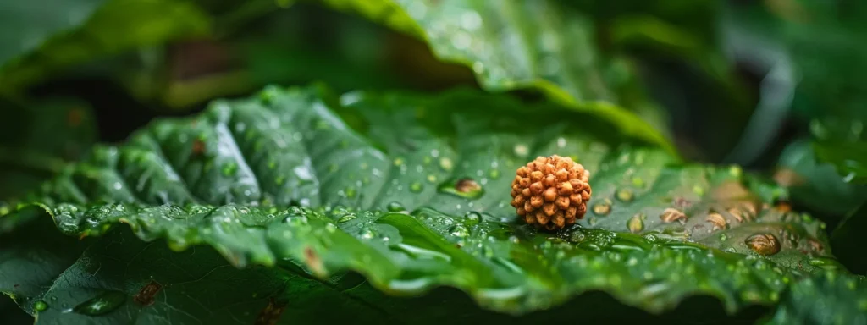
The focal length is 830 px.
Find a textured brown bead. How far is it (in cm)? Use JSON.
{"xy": [550, 191], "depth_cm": 11.7}
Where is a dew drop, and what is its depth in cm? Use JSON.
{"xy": [102, 303], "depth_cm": 11.9}
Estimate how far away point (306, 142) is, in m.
0.146
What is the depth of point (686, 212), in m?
0.130
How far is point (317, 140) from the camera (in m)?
0.146
